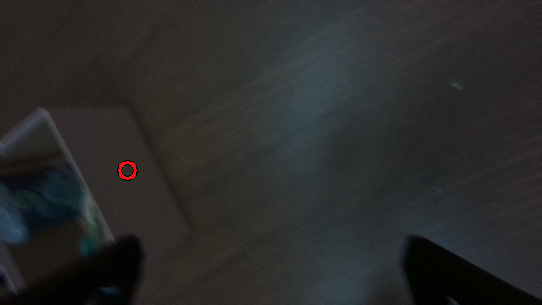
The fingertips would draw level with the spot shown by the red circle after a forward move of 20.0 cm.
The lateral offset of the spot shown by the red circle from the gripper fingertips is 16.1 cm left.
